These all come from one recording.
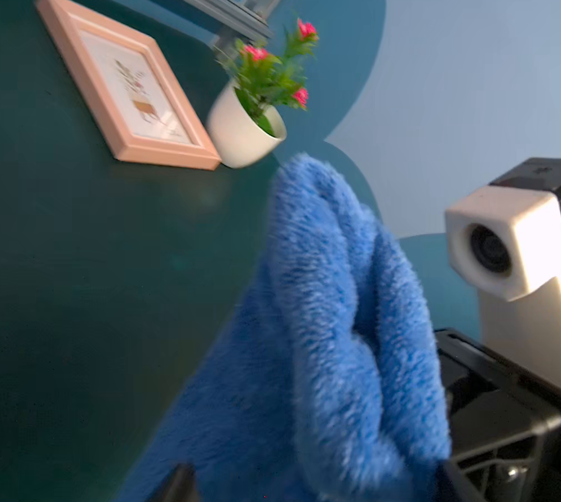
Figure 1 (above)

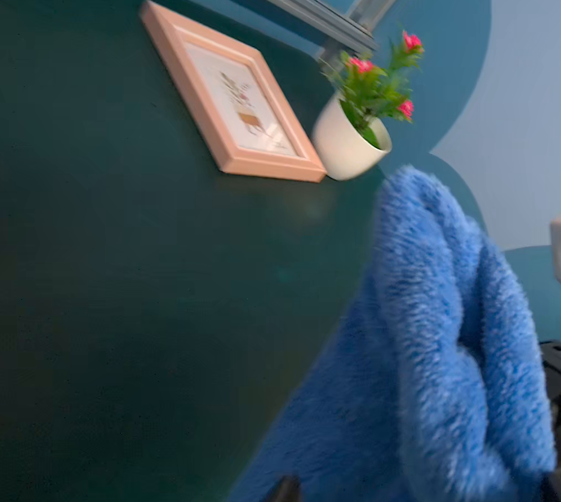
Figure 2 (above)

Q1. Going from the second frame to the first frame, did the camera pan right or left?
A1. right

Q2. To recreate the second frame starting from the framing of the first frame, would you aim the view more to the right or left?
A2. left

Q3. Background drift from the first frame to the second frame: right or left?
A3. right

